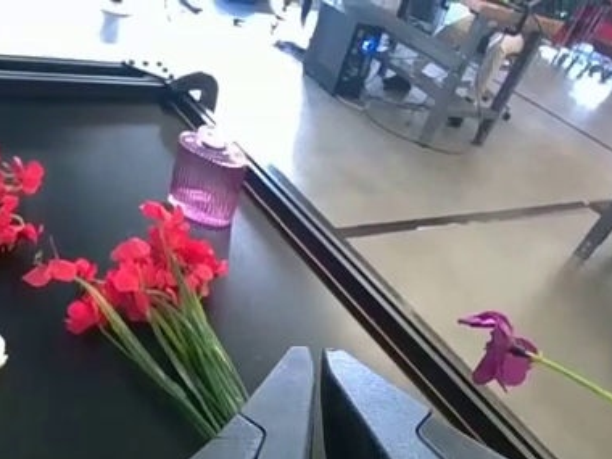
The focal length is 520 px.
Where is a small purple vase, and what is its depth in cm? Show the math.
Location: (210, 166)
Opposite edges: (199, 221), (217, 130)
Span in pixels = √((217 − 199)² + (221 − 130)²) = 93 px
True span ≈ 8.5 cm
Distance from the camera = focal length × true span / span in pixels = 520 × 8.5 / 93 = 47.5 cm
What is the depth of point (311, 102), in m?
3.261
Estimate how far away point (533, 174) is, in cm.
330.2
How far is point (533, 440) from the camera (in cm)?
37.6
